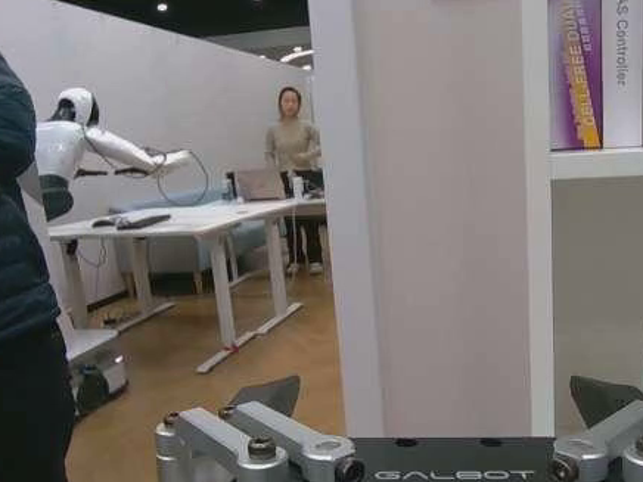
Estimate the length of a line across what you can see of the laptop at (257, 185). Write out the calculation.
True size ≈ 34.3 cm
Edges: (237, 186), (282, 184)
Size in the image = √((282 − 237)² + (186 − 184)²) = 45 px
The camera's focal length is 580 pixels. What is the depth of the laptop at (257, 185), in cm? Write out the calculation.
Depth = focal length × true size ÷ size in the image = 580 × 34.3 ÷ 45 = 442.1 cm
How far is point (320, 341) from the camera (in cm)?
322.7
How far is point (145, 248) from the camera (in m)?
3.72
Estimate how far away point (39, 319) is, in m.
1.05
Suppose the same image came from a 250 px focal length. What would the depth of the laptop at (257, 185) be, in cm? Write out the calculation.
Depth = focal length × true size ÷ size in the image = 250 × 34.3 ÷ 45 = 190.6 cm
